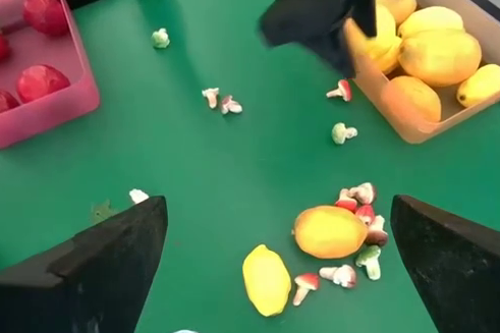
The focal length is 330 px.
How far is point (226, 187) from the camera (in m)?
0.432
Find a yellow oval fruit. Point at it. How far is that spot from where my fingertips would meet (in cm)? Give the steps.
Where the fingertips would meet: at (281, 212), depth: about 10.9 cm
Yellow oval fruit: at (439, 58), depth: about 41.7 cm
Ahead = object depth - fingertip depth = 41.7 - 10.9 = 30.8 cm
Right of the fingertips: about 22.9 cm
Down from the fingertips: about -14.1 cm
Straight-line distance = sqrt(ahead^2 + right^2 + down^2) = sqrt(30.8^2 + 22.9^2 + (-14.1)^2) = 40.9 cm
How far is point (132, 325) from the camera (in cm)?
8.6
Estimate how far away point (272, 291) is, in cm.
33.9
